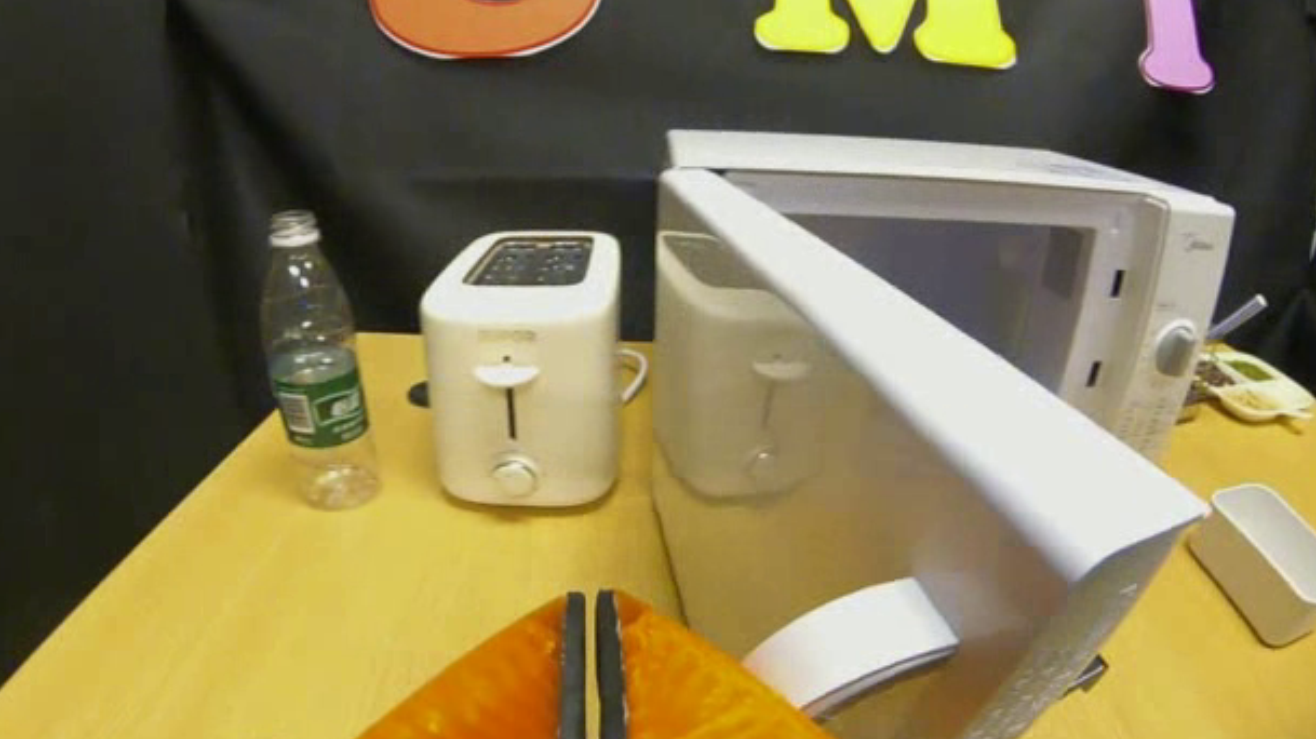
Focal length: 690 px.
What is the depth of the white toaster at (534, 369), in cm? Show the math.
True size: about 12.0 cm
Endpoints: (427, 371), (615, 368)
Apparent size = sqrt((615 - 427)^2 + (371 - 368)^2) = 188 px
Distance from the camera = focal length * true size / apparent size = 690 * 12.0 / 188 = 44.0 cm
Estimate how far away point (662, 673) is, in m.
0.11
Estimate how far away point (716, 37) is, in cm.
76.0
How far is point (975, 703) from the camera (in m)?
0.09
